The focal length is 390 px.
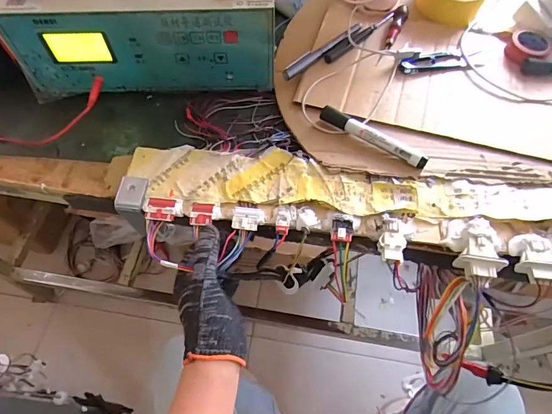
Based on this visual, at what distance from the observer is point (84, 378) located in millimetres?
1123

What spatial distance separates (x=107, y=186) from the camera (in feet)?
1.480

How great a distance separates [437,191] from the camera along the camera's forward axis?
43.1 centimetres

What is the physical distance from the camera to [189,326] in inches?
14.22

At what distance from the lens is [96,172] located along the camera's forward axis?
1.543 feet

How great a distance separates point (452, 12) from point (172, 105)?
0.403 m

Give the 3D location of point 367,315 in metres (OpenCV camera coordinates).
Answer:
(0.276, 0.328, 1.188)

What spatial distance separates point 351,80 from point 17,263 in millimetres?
954

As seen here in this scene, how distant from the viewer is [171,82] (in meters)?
0.499

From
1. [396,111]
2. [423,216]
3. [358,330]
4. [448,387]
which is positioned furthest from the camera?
[358,330]

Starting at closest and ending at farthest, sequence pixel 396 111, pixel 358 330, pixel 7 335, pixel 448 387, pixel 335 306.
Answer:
1. pixel 448 387
2. pixel 396 111
3. pixel 358 330
4. pixel 335 306
5. pixel 7 335

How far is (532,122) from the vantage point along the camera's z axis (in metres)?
0.476

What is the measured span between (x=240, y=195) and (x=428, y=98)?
26.7 centimetres

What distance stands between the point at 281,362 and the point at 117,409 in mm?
453

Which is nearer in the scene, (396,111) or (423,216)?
(423,216)

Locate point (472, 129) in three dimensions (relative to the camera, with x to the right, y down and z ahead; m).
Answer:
(0.230, -0.091, 0.468)

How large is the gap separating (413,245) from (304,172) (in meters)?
0.142

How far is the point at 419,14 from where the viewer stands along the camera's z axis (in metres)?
0.566

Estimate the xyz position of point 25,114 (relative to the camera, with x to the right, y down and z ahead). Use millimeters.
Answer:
(-344, -127, 516)

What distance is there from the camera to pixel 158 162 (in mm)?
452

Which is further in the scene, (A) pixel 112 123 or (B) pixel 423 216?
(A) pixel 112 123

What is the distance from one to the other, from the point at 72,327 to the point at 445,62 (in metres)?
1.176
